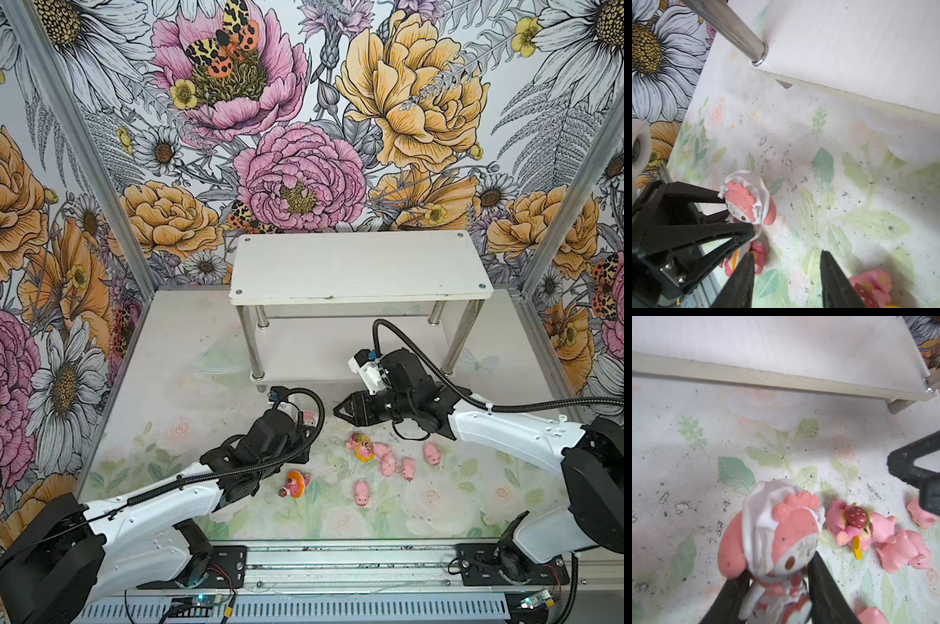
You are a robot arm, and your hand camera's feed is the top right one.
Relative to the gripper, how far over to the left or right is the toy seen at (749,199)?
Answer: 29 mm left
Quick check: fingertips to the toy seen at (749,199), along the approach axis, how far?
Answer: roughly 52 mm
